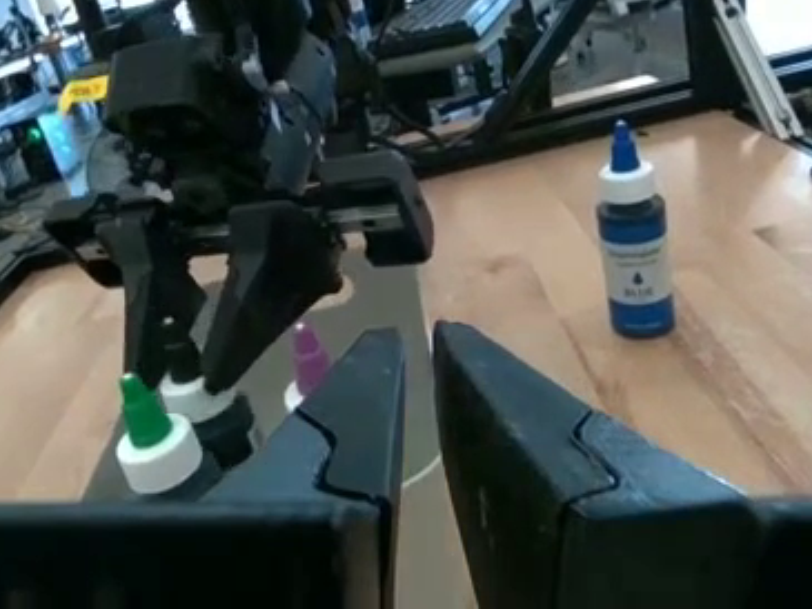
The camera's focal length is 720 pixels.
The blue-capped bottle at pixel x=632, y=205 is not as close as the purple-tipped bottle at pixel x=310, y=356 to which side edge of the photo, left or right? Left.
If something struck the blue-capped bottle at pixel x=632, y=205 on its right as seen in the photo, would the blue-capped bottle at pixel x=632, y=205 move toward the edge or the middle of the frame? The middle.
